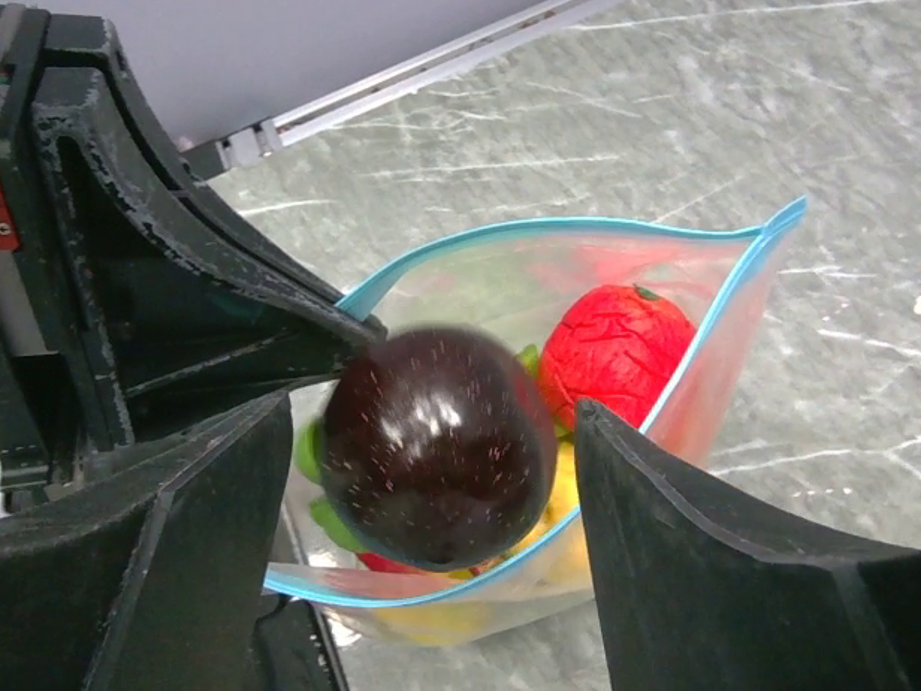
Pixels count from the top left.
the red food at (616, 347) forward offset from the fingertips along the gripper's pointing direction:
7cm
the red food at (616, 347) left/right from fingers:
right by 7cm
